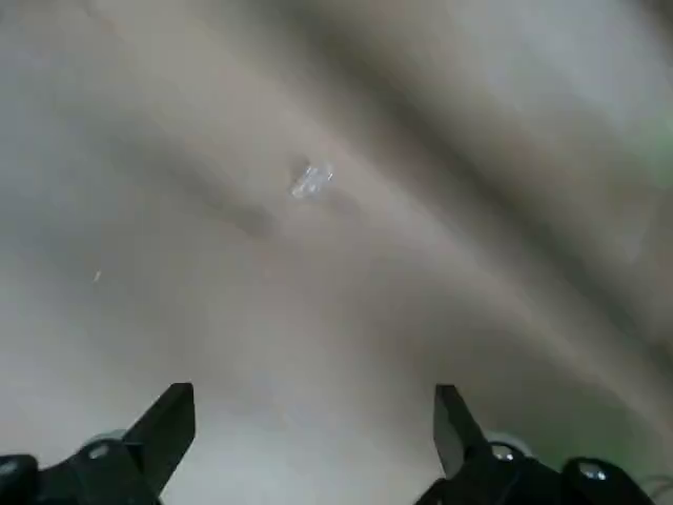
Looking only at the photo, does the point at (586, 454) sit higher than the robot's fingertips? No.
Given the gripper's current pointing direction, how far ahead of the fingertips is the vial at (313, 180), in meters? Close to 0.365 m.
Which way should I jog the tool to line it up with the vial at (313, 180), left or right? Left for the vial at (313, 180).
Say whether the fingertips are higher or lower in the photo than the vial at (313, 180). The fingertips are lower in the photo.
